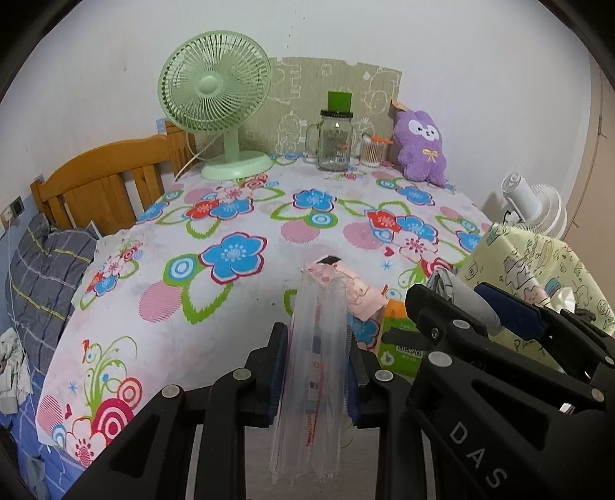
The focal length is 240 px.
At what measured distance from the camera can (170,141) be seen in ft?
1.626

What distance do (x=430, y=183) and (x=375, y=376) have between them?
573mm

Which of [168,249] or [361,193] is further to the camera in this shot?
[361,193]

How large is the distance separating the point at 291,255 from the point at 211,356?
14.8 centimetres

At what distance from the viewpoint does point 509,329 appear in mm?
97

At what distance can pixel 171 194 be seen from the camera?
412 mm

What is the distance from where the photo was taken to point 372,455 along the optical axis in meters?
0.126

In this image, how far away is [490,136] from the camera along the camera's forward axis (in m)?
0.522

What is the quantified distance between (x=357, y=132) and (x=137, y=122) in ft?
2.156

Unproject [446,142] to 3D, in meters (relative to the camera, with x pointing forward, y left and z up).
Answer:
(0.565, -0.419, 0.388)

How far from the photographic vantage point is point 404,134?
1.592 ft

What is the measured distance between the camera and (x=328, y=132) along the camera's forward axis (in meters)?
0.444

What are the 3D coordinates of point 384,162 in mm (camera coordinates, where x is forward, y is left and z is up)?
(599, -209, 301)

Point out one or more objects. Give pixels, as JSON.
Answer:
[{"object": "grey plaid pillow", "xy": [42, 269]}, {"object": "clear plastic bag", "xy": [315, 365]}, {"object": "wooden headboard", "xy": [104, 181]}]

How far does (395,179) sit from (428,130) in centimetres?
18.1

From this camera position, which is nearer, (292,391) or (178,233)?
(292,391)

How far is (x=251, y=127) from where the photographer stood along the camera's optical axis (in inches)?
21.35

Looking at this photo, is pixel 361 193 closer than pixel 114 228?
Yes
